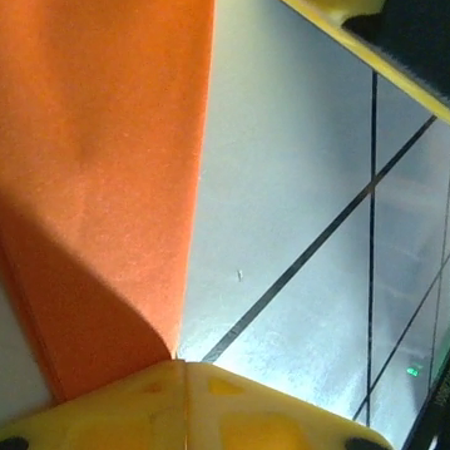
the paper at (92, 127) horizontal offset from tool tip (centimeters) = 1.3 left
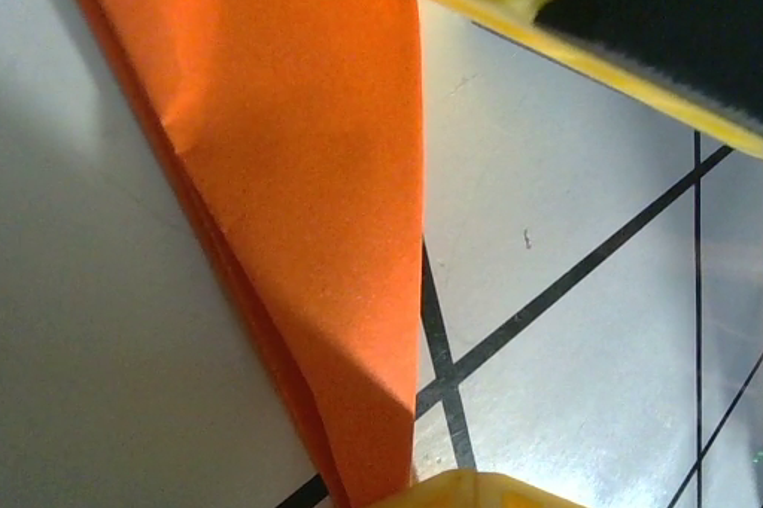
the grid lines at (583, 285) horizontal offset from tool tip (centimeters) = 2.3 right
